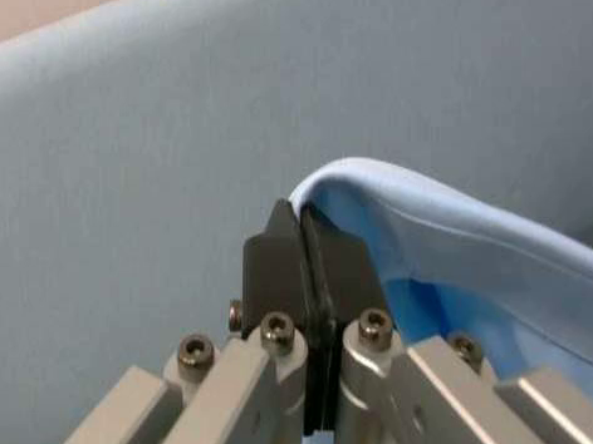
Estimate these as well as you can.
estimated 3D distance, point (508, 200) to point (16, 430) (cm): 68
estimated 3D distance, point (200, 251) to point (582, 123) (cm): 51
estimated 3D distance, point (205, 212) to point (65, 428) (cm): 28
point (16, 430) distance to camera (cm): 48
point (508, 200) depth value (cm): 57
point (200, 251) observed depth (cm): 48
